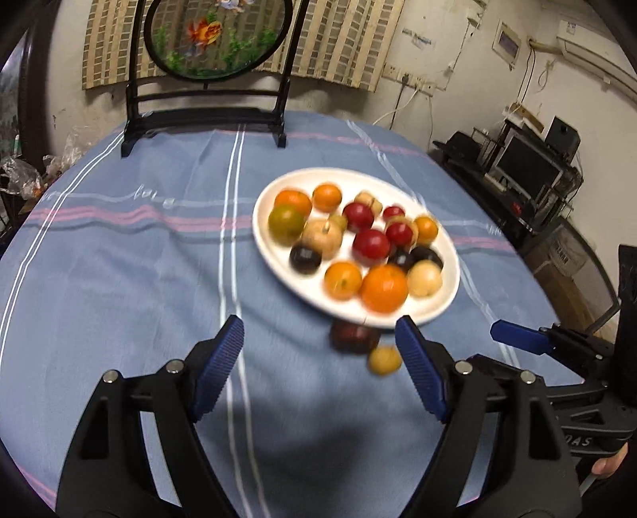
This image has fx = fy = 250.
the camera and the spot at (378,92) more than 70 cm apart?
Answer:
yes
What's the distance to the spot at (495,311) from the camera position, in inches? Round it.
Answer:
Roughly 11 in from the viewpoint.
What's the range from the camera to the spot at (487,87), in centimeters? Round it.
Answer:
The depth is 98 cm.
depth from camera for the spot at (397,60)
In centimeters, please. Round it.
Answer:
Roughly 90 cm from the viewpoint.
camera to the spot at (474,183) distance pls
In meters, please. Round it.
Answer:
Looks like 1.01 m.
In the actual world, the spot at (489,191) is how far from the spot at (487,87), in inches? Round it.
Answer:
~31 in
